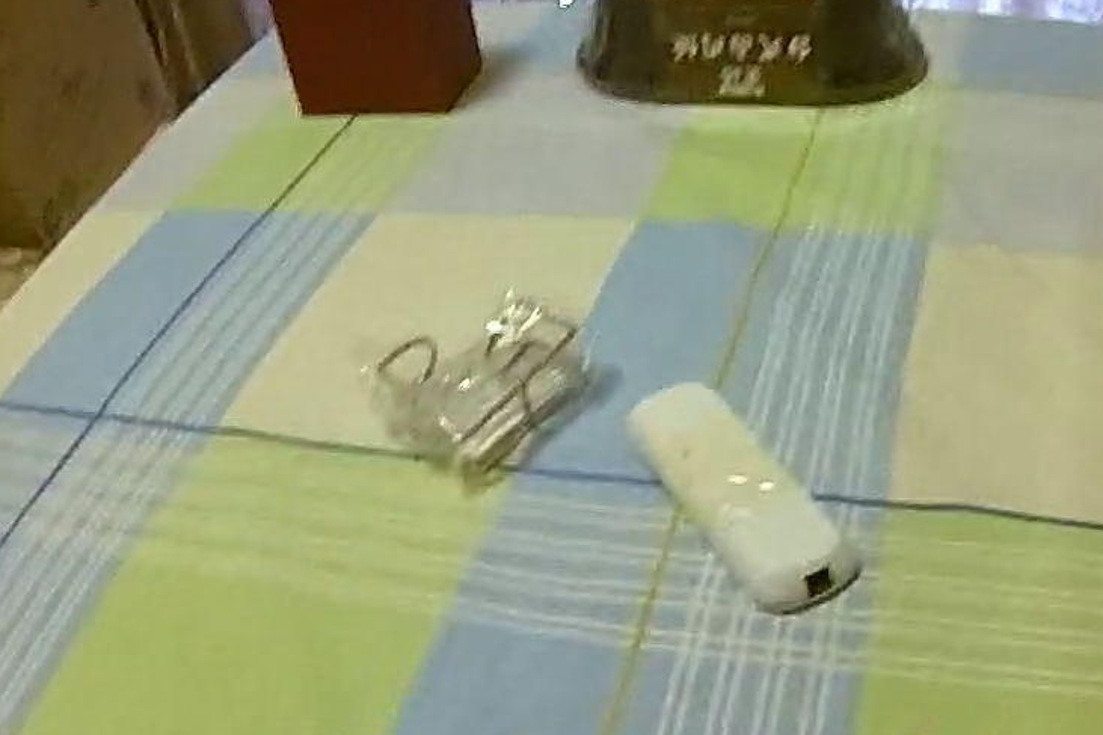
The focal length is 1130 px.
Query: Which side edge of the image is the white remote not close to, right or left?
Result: left
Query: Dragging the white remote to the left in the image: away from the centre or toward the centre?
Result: toward the centre
